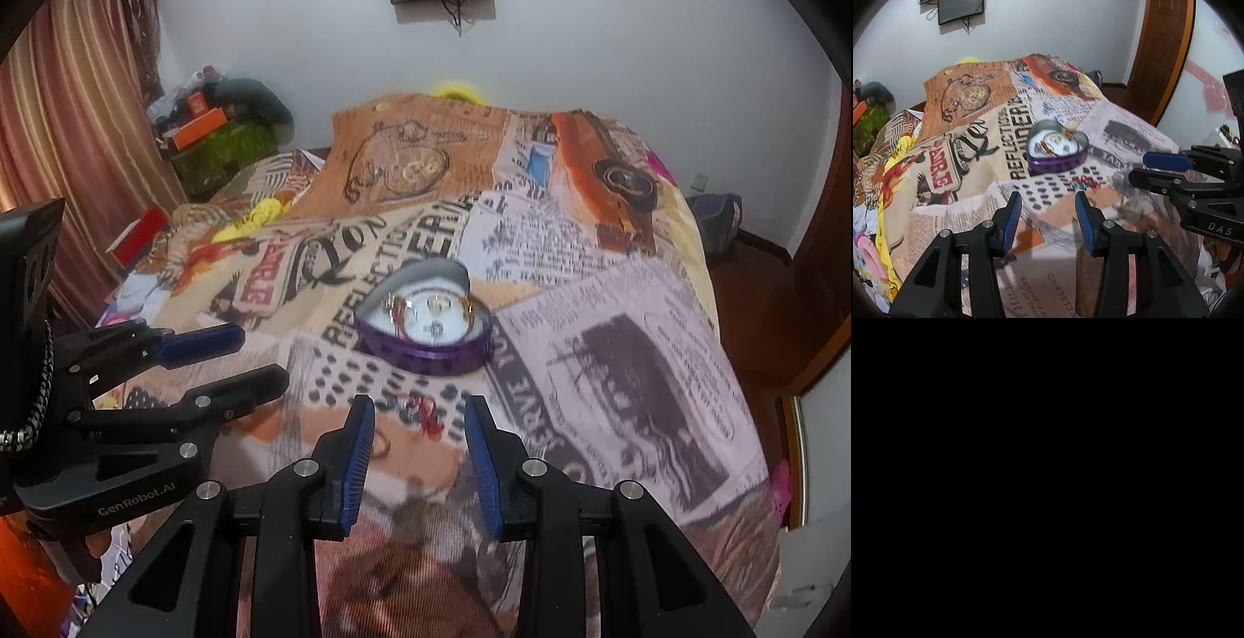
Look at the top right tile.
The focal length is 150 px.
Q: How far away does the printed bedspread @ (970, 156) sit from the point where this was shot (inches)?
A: 10.3 in.
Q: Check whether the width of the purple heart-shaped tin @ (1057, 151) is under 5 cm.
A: No.
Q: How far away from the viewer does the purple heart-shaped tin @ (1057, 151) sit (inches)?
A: 8.7 in.
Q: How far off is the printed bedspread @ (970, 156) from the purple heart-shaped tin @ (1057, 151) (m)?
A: 0.169 m.
